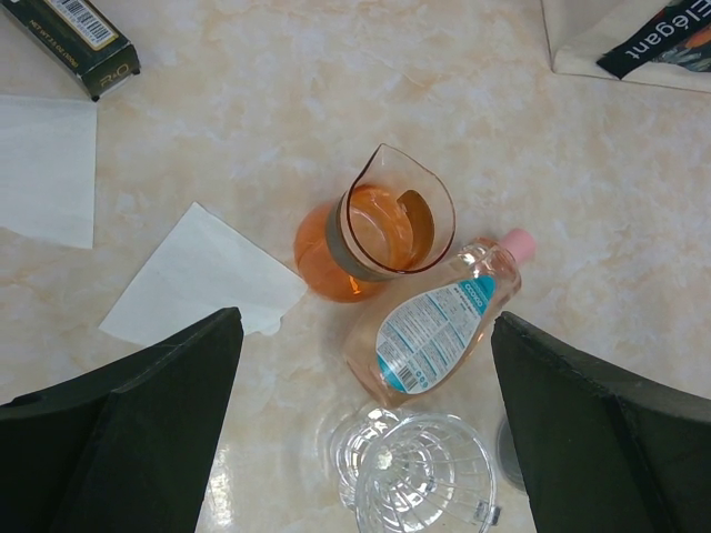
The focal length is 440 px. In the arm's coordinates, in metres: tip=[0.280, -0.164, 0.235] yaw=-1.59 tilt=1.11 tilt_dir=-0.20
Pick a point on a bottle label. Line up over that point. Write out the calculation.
Bottle label: at (426, 335)
Where the gripper would land: (274, 343)
Offset right in the picture ≈ 0.109 m
Offset up in the picture ≈ 0.005 m
Picture right, in the arm's axes = (cos(yaw), sin(yaw)) = (cos(-1.59), sin(-1.59)) = (-0.019, -1.000)
Picture up, in the arm's axes = (-sin(yaw), cos(yaw)) = (1.000, -0.019)
Move = offset right · picture right + offset up · picture up = 0.109 · (-0.019, -1.000) + 0.005 · (1.000, -0.019) = (0.003, -0.109) m
New position = tip + move = (0.280, -0.164) + (0.003, -0.109) = (0.283, -0.273) m
Length of the move = √(0.003² + (-0.109)²) = 0.109 m
Lined up already (within 0.02 m)? 0.109 ≥ 0.02, so no
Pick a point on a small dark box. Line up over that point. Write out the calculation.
Small dark box: at (70, 28)
Where the gripper would land: (274, 343)
Offset right in the picture ≈ -0.158 m
Offset up in the picture ≈ 0.211 m
Picture right, in the arm's axes = (cos(yaw), sin(yaw)) = (cos(-1.59), sin(-1.59)) = (-0.019, -1.000)
Picture up, in the arm's axes = (-sin(yaw), cos(yaw)) = (1.000, -0.019)
Move = offset right · picture right + offset up · picture up = -0.158 · (-0.019, -1.000) + 0.211 · (1.000, -0.019) = (0.214, 0.154) m
New position = tip + move = (0.280, -0.164) + (0.214, 0.154) = (0.494, -0.010) m
Length of the move = √(0.214² + 0.154²) = 0.264 m
Lined up already (within 0.02 m)? 0.264 ≥ 0.02, so no
